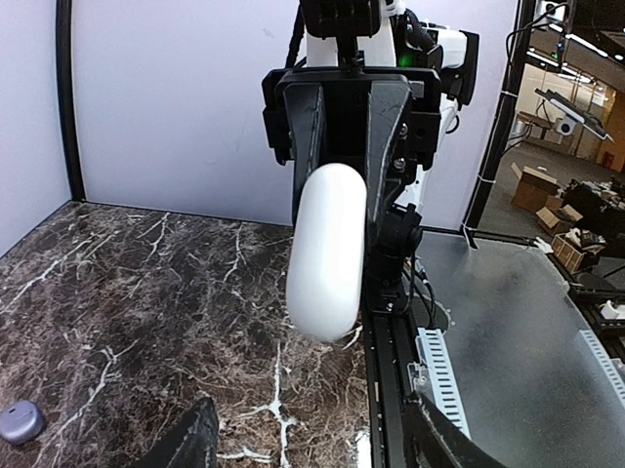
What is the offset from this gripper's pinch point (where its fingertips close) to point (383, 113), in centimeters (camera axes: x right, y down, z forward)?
(3.3, -10.9, 4.9)

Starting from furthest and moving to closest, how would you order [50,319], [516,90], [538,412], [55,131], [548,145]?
[548,145]
[55,131]
[516,90]
[50,319]
[538,412]

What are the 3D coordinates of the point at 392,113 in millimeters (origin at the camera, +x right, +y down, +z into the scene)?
(39, -55, 141)

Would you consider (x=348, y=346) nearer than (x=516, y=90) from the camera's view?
Yes

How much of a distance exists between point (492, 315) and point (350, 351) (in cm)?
28.4

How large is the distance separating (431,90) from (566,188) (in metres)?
3.944

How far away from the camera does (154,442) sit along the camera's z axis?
288 millimetres

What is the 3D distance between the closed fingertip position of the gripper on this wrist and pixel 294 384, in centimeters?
31.8

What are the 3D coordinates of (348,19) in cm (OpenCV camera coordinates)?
(2.0, -9.7, 12.9)

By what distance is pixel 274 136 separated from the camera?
0.646 feet

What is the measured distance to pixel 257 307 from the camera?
494mm

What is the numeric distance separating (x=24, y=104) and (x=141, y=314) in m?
0.557

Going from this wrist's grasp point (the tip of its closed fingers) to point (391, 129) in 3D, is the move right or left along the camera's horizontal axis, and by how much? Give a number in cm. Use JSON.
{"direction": "right", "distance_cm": 3.5}

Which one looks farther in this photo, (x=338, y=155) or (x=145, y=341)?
(x=145, y=341)

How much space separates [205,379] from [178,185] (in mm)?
519

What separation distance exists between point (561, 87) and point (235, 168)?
551.9cm

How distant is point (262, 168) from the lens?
72.2 cm

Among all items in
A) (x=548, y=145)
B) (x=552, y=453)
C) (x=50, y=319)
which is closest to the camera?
(x=552, y=453)

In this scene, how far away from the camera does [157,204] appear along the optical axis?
78.8cm

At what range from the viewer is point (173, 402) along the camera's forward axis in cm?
33.6

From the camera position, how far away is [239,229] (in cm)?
67.9

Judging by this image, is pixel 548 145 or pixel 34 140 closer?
pixel 34 140

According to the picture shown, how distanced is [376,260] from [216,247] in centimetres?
29.3

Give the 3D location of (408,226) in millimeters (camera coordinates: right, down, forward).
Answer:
(154, -13, 478)

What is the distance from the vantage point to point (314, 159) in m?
0.141

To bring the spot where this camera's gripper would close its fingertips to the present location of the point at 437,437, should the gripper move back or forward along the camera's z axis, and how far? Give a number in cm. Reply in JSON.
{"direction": "back", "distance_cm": 2.9}

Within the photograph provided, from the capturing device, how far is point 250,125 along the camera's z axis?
67.6cm
